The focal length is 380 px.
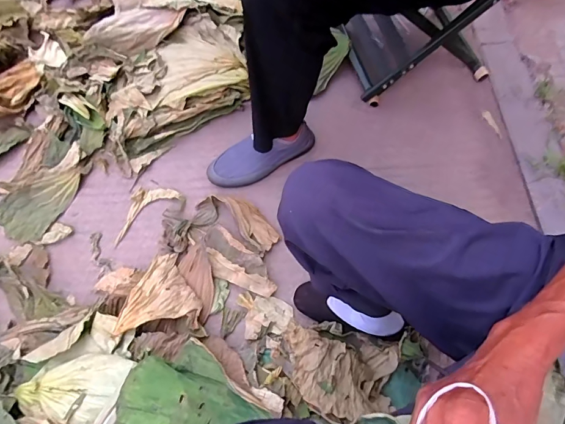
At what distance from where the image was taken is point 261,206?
3.037ft

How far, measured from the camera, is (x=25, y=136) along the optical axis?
106.7 cm

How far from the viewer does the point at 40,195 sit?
0.952m

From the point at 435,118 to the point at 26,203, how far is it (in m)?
1.007

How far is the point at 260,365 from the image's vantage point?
2.431 feet

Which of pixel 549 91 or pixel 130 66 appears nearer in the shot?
pixel 549 91

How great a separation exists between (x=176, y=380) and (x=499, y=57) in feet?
3.506

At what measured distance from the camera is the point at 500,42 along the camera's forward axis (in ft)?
3.226

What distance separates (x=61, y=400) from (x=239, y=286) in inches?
13.81

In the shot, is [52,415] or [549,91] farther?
[549,91]

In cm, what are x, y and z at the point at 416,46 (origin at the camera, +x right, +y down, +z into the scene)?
(37.7, -46.2, 104.1)

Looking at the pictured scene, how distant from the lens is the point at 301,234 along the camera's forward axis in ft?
1.352

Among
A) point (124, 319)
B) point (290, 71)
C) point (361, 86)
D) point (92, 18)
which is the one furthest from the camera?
point (92, 18)

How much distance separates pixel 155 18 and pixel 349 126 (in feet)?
1.992

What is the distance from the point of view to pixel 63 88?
102.5 cm

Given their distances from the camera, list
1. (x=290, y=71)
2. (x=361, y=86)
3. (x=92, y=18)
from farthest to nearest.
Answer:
(x=92, y=18) > (x=361, y=86) > (x=290, y=71)

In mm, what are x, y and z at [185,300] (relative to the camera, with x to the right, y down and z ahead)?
(-191, 178, 786)

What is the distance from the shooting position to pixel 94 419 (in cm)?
64.3

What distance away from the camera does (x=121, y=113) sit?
0.983m

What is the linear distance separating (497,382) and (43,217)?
0.988 metres

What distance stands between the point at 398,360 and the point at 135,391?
1.475 feet

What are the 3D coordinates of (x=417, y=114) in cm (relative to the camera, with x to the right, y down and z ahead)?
(34.2, -24.6, 94.1)

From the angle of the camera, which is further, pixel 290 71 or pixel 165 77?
pixel 165 77
